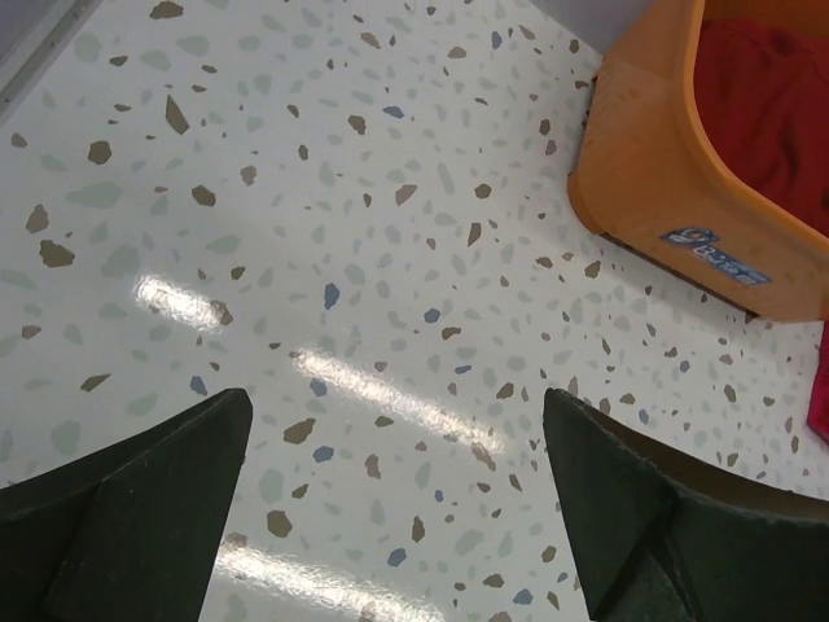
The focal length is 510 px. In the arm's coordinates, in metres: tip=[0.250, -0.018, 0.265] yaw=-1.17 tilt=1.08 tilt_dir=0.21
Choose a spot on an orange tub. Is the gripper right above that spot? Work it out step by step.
Orange tub: at (674, 195)
Spot straight below the gripper: (290, 412)
Gap right in the picture ≈ 0.279 m
Gap up in the picture ≈ 0.173 m
Picture right, in the arm's axes = (cos(yaw), sin(yaw)) = (cos(-1.17), sin(-1.17)) = (0.390, -0.921)
Picture up, in the arm's axes = (-sin(yaw), cos(yaw)) = (0.921, 0.390)
Move = gap right × picture right + gap up × picture up = 0.279 × (0.390, -0.921) + 0.173 × (0.921, 0.390) = (0.268, -0.189) m
Goal = tip + move = (0.250, -0.018) + (0.268, -0.189) = (0.518, -0.207) m
Distance to move = √(0.268² + (-0.189)²) = 0.328 m
Lined up (within 0.02 m)? 0.328 ≥ 0.02, so no
